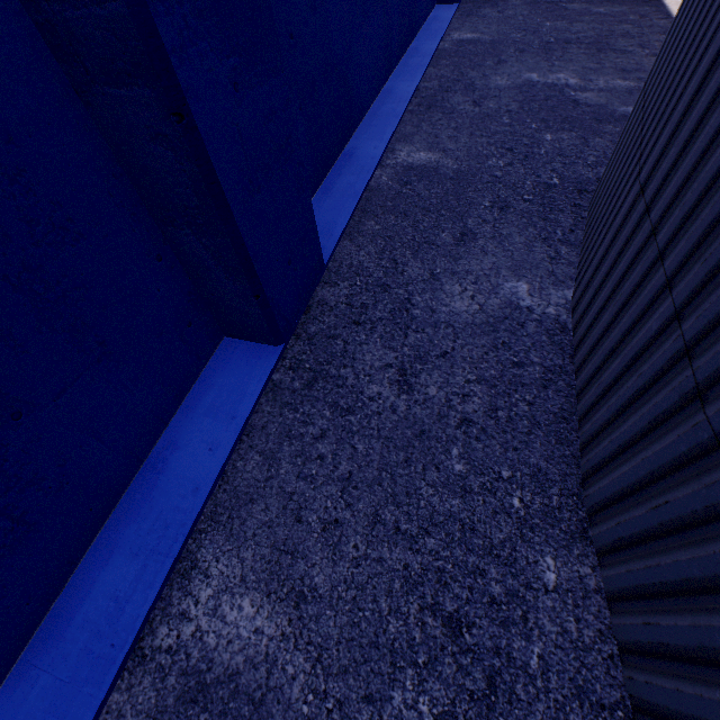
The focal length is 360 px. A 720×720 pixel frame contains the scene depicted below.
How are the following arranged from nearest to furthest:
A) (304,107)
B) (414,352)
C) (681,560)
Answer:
1. (681,560)
2. (414,352)
3. (304,107)

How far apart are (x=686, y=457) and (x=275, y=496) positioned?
1909 mm

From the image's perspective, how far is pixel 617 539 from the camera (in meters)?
1.64

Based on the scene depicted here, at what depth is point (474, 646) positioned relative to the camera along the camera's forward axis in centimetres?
165

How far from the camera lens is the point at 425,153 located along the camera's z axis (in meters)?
4.34

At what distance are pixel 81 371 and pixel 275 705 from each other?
178 centimetres

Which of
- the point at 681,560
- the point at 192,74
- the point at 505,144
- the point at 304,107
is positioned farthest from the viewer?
the point at 505,144

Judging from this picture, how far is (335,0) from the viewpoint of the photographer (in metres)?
3.57

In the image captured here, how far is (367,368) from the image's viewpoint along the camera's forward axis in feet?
8.50

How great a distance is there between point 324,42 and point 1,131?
329cm

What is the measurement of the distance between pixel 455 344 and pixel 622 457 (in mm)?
1252

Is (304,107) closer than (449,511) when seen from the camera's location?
No

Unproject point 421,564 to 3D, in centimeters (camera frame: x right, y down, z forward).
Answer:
(32, 105, 185)

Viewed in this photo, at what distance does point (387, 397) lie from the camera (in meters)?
2.44

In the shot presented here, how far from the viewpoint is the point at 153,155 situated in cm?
166

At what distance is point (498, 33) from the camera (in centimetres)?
679

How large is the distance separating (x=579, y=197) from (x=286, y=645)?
4318 millimetres

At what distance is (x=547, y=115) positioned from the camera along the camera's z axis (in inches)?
183

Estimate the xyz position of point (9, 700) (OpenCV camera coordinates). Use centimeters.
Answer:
(-160, 155, 164)

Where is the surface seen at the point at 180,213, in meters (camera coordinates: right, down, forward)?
(-0.95, -0.78, 1.90)

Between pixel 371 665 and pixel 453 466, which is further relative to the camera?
pixel 453 466

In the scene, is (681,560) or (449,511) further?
(449,511)

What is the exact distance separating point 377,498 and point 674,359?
1.53 meters
